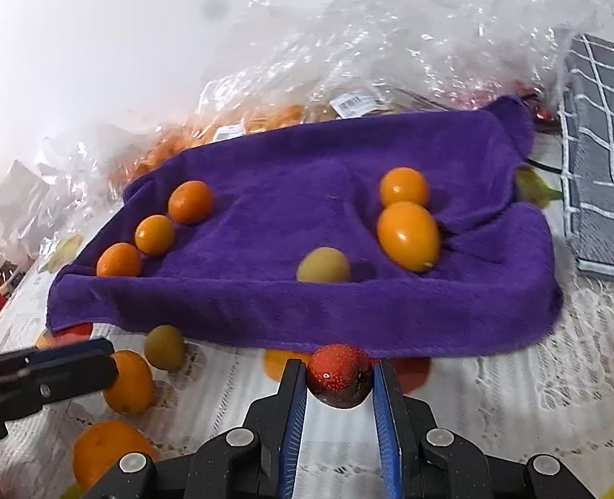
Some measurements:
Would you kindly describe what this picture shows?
A gripper holds a small, round red object in front of a purple cloth with several orange fruits and a brownish-green one on it, all on a white patterned tablecloth with clear plastic bags behind.
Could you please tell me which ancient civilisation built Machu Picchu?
Machu Picchu was built by the Inca in the 15th century.
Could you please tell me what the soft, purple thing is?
It looks like a purple cloth or towel with raised edges, like a shallow tray.
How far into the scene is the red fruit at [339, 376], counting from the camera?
That's 4.3 inches.
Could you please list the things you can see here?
I can see a black and blue gripper, a round red object, orange fruits, two brownish-green round fruits, a purple cloth, a white patterned tablecloth, clear plastic packaging and a grey checked cloth.
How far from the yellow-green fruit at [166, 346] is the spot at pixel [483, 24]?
About 13.9 inches.
